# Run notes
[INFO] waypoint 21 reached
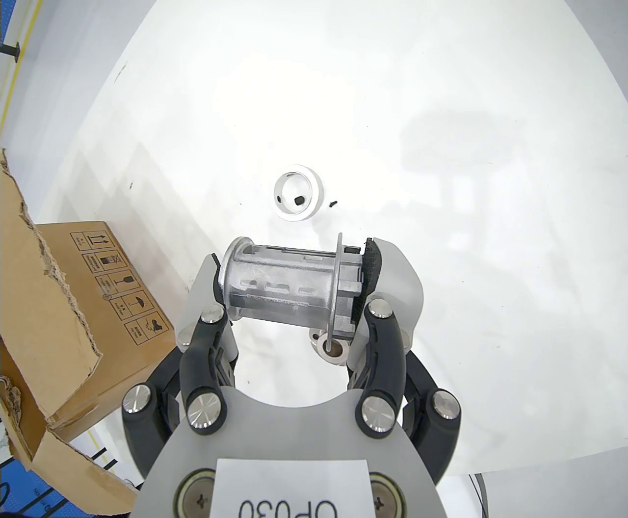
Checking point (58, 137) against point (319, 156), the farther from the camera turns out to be point (58, 137).
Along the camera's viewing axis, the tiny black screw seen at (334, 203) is 21.0 centimeters out.
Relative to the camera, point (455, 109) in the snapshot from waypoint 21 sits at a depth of 16.2 centimeters.
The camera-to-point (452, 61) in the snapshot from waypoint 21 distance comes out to 15.7 centimeters.
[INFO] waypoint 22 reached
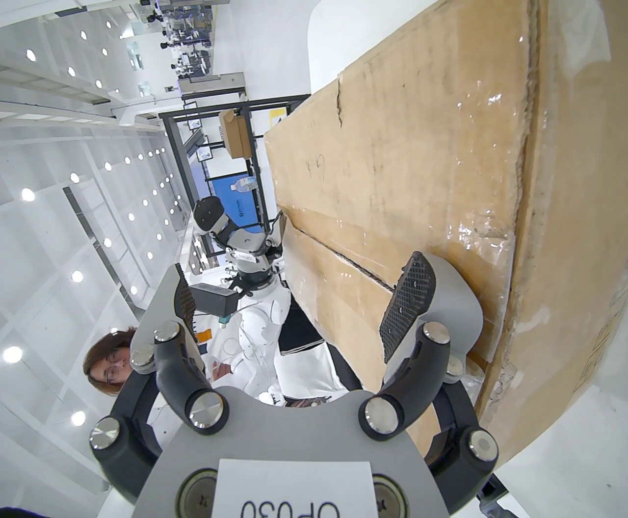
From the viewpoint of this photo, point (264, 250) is 34.4 centimeters away.
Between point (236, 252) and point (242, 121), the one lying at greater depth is point (242, 121).
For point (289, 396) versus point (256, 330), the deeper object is point (289, 396).
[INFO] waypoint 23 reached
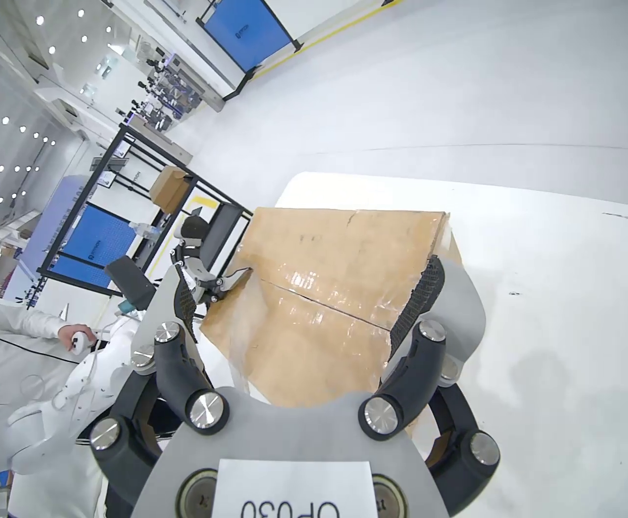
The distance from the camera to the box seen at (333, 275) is 27.1 centimeters.
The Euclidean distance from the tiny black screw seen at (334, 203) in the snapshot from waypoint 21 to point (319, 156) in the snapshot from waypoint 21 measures 4.4 centimeters.
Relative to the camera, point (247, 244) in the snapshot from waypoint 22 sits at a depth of 35.2 centimeters.
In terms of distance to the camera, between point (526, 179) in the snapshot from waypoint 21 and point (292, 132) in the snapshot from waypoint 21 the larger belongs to point (292, 132) in the snapshot from waypoint 21.
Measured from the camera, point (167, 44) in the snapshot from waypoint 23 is 359.1 centimeters away.
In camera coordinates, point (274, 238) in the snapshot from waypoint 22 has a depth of 34.2 centimeters.
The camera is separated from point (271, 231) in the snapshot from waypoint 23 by 37.7 centimeters.
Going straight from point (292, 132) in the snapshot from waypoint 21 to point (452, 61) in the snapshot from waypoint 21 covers 13.5 centimeters.
